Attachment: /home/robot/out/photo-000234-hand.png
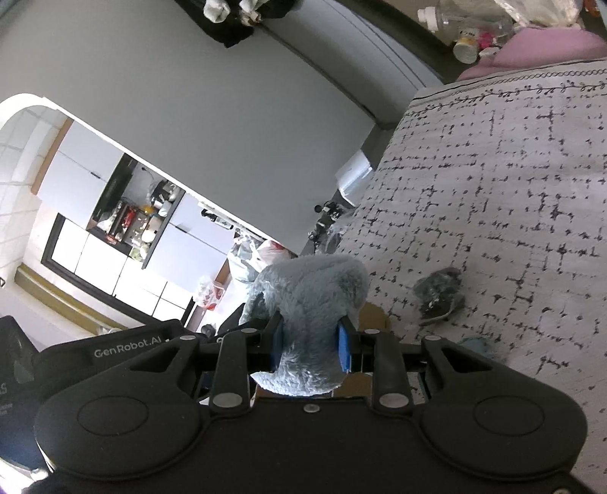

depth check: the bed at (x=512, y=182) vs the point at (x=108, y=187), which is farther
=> The point at (x=108, y=187)
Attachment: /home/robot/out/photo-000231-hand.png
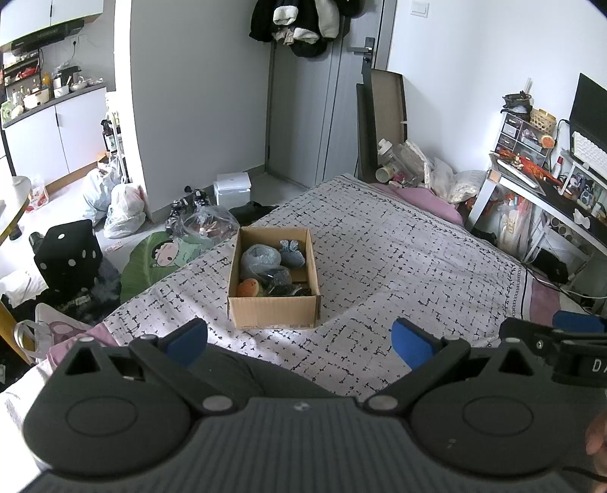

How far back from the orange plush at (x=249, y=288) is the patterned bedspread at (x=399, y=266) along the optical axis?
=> 0.15 m
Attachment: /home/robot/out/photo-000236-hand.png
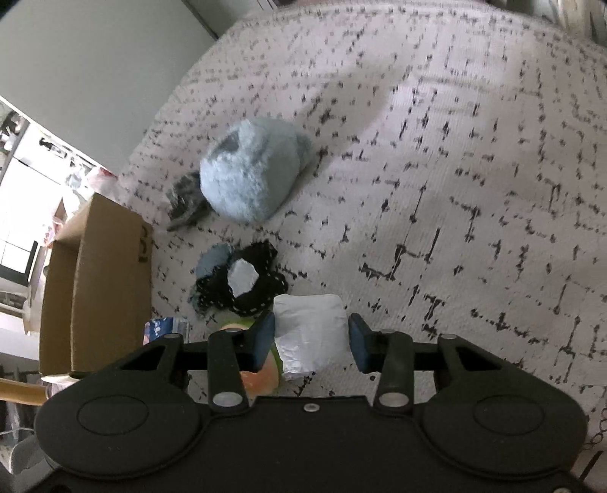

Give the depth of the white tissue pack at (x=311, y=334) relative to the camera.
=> 0.13 m
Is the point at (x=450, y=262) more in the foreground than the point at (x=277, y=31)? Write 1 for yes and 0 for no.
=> 1
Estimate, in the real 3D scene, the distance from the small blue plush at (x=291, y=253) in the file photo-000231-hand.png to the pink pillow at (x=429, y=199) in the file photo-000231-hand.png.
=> 0.61 m
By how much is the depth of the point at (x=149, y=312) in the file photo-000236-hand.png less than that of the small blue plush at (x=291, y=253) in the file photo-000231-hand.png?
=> 0.34 m
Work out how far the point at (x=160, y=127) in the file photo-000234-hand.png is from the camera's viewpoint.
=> 1.09 m
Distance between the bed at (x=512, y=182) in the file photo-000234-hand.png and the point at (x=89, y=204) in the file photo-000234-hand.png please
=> 2.90 m
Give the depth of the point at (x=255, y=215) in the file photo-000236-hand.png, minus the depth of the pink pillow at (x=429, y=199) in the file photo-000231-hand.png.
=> -0.71 m
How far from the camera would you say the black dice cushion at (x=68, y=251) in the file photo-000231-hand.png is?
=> 0.91 m
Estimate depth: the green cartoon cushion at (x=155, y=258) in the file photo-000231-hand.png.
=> 1.26 m
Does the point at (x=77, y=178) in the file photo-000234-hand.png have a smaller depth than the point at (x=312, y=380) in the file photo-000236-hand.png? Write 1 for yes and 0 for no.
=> 0
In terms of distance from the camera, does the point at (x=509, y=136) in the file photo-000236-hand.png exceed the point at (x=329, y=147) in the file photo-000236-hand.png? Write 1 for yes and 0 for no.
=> 0
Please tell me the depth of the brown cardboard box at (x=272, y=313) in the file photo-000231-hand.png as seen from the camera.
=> 0.48 m
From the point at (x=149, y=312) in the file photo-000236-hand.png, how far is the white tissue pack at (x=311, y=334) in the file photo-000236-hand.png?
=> 0.23 m
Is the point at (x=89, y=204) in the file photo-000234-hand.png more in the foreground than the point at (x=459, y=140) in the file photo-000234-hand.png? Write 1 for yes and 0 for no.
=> 0
